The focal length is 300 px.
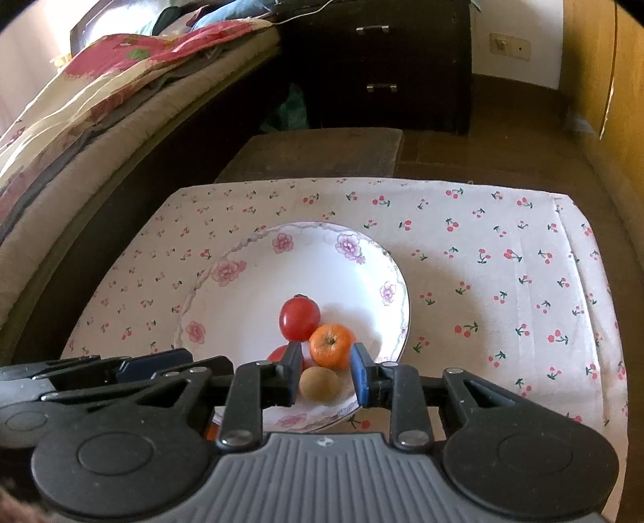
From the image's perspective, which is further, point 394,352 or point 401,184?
point 401,184

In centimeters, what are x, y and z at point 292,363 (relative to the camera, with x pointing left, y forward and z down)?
(1.2, 11.4, 3.3)

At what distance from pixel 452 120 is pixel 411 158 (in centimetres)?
22.1

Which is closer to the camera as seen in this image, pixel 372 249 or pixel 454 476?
pixel 454 476

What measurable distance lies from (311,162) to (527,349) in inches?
14.24

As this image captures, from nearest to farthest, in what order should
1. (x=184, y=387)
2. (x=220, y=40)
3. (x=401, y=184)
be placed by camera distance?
(x=184, y=387) → (x=401, y=184) → (x=220, y=40)

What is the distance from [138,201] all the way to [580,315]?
60.5 cm

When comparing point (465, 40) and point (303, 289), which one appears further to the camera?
point (465, 40)

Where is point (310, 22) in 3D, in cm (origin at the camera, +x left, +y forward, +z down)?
(3.9, 64.7, -76.4)

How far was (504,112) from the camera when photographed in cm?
89.3

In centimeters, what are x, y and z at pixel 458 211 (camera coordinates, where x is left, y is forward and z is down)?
(-13.9, 28.5, -7.1)

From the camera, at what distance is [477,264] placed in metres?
0.245

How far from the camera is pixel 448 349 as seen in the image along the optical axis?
208 mm

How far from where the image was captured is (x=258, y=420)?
6.4 cm

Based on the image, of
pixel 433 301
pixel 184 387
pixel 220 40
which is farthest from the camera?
pixel 220 40

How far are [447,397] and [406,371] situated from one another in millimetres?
17

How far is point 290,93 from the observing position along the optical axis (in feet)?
2.673

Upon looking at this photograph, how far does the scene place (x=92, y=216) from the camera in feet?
1.142

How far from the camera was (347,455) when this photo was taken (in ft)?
0.171

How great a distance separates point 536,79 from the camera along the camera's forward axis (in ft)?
2.620

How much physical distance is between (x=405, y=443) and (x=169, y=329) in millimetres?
280

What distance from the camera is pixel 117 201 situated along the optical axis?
38.7 cm

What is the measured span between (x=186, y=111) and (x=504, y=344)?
638mm
